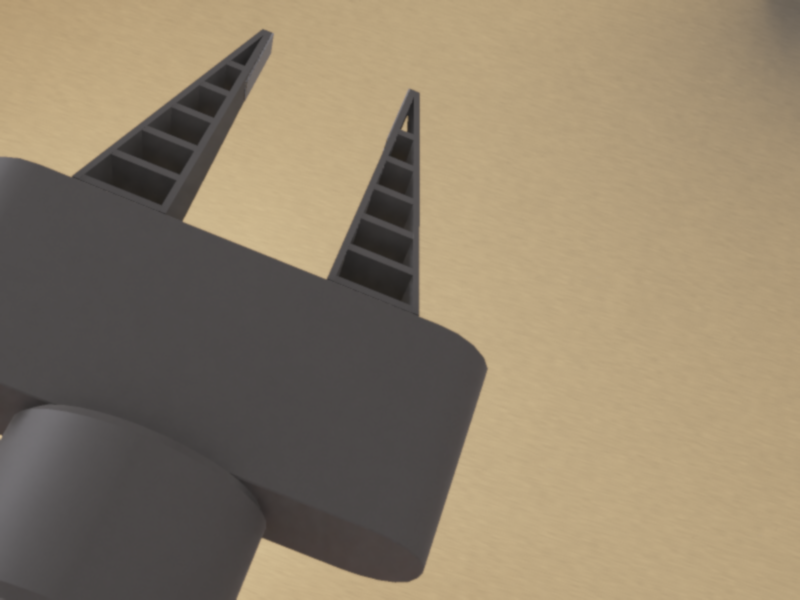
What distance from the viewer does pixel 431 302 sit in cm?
146.8

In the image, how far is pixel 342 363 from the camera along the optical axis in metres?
0.275

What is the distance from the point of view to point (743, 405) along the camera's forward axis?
144.5cm

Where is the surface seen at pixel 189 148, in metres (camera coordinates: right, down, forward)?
(-0.065, -0.047, 0.312)

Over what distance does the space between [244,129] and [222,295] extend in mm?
1308

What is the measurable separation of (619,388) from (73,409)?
1.262 metres

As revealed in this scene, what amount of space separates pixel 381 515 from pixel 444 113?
4.481 ft

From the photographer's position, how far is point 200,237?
0.932 ft

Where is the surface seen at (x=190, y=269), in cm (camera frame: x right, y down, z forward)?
(-5.8, -0.8, 27.9)

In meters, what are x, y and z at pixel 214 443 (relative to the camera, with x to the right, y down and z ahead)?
(-0.047, 0.037, 0.258)

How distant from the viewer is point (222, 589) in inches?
9.79

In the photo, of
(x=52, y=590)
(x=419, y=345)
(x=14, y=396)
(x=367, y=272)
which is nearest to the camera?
(x=52, y=590)

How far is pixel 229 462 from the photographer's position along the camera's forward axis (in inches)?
10.09

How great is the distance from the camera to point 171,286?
275mm

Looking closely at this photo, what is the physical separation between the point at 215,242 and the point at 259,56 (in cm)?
8.6

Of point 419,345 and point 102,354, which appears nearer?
point 102,354

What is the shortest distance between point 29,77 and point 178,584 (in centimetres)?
147.3

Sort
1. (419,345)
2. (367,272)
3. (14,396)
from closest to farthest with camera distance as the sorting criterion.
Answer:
(14,396)
(419,345)
(367,272)

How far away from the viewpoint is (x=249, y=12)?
5.309 ft

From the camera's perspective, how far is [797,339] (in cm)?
148.5

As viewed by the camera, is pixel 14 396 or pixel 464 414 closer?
pixel 14 396

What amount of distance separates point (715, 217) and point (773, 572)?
527 mm
